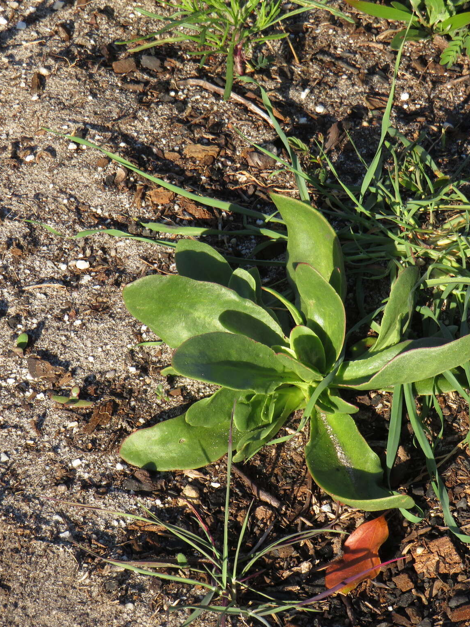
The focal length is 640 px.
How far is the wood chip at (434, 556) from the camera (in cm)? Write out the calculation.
Edge pixels: (413, 566), (459, 555)
Real span: about 13.2 cm
Span in pixels = sqrt((459 - 413)^2 + (566 - 555)^2) = 47 px
Depth = focal length * real span / span in pixels = 640 * 13.2 / 47 = 179.7 cm
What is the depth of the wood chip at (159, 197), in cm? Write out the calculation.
Edge pixels: (147, 194), (174, 194)
Real span: about 10.2 cm
Span in pixels = 174 - 147 = 27 px
Depth = focal length * real span / span in pixels = 640 * 10.2 / 27 = 241.8 cm
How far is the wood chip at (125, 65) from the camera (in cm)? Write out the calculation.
Edge pixels: (112, 68), (136, 63)
Real span: about 10.2 cm
Span in pixels = sqrt((136 - 112)^2 + (68 - 63)^2) = 25 px
Depth = focal length * real span / span in pixels = 640 * 10.2 / 25 = 261.1 cm
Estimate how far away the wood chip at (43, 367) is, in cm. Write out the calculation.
Edge pixels: (26, 360), (63, 372)
Real span: about 12.6 cm
Span in pixels = sqrt((63 - 26)^2 + (372 - 360)^2) = 39 px
Depth = focal length * real span / span in pixels = 640 * 12.6 / 39 = 206.8 cm
